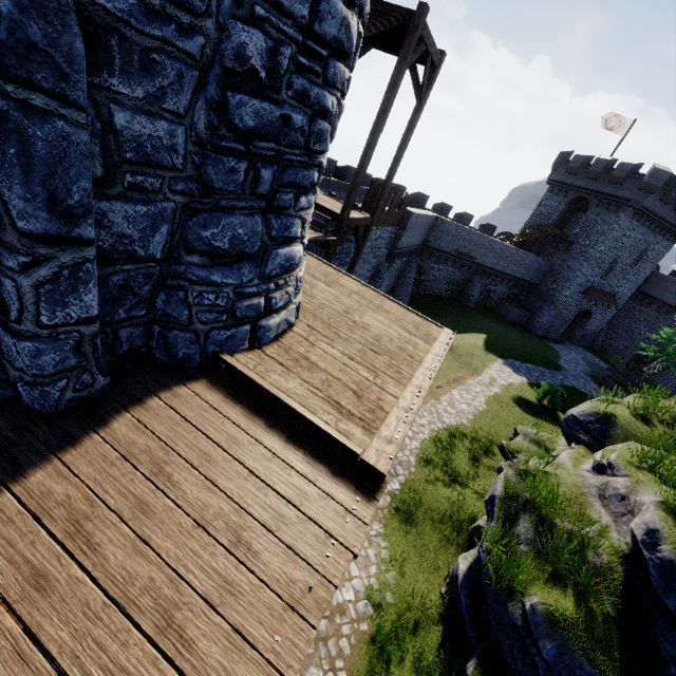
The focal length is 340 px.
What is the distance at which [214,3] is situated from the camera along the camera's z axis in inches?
97.7

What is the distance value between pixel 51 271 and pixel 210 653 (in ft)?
8.53

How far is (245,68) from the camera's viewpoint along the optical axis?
2.84 meters

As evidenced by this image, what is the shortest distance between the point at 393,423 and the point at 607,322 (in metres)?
52.1

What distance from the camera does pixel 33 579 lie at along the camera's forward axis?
6.37ft

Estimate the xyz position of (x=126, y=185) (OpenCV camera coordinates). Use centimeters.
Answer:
(-164, -118, 262)

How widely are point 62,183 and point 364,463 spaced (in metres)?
3.25

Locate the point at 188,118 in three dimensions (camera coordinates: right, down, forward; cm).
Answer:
(-122, -179, 277)

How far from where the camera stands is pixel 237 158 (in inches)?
127

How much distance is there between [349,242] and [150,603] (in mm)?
16185

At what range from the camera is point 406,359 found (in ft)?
18.8

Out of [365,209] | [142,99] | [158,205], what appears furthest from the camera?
[365,209]

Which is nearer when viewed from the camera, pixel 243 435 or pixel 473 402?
pixel 243 435

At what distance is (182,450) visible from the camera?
2961 mm

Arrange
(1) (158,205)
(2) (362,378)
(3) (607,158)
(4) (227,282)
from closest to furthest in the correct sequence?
(1) (158,205)
(4) (227,282)
(2) (362,378)
(3) (607,158)

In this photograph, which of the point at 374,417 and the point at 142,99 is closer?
the point at 142,99

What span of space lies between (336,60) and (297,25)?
2.33ft

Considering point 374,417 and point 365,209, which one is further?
point 365,209

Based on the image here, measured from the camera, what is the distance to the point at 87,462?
102 inches

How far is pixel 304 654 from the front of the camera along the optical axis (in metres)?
2.11

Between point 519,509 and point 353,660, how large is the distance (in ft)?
15.5

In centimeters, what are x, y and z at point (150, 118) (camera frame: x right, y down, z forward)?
(-140, -163, 252)

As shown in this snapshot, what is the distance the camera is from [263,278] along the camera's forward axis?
14.1 ft
